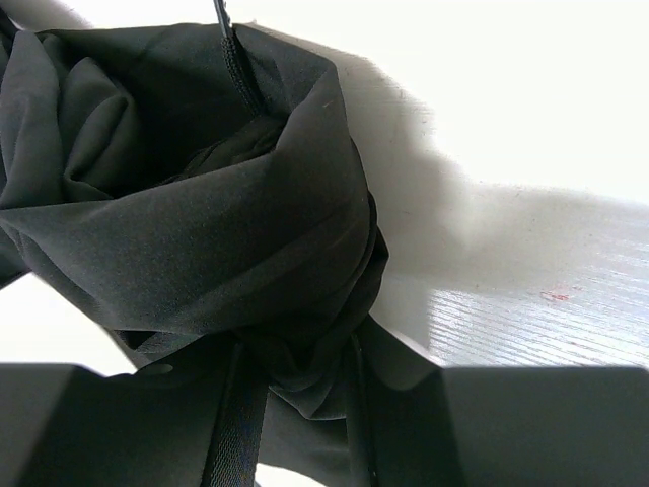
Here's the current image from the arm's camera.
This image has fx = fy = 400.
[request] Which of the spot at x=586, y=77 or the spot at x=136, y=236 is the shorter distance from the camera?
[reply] The spot at x=586, y=77 is in front.
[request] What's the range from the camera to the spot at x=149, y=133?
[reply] That's 12.8 centimetres.
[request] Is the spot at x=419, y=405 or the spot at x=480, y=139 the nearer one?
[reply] Looks like the spot at x=419, y=405.
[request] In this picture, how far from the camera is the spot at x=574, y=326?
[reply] That's 8.7 centimetres.
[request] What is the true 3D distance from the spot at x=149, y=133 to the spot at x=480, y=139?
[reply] ~10.3 centimetres
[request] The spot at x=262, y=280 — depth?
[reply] Close to 8.8 centimetres.
